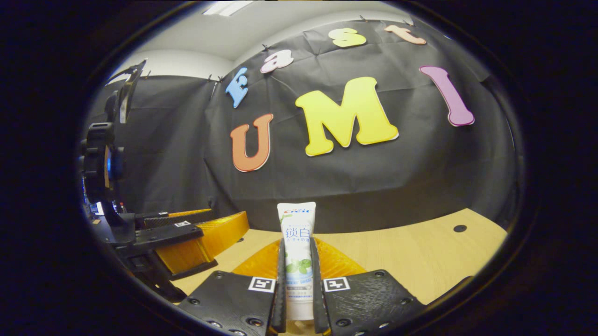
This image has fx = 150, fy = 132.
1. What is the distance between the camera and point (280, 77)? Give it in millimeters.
670 mm
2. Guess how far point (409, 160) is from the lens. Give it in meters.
0.385 m
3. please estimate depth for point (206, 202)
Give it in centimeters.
91.5 cm
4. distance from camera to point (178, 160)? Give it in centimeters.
81.5 cm
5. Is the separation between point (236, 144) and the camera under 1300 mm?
yes
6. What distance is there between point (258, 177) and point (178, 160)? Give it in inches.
27.3 in
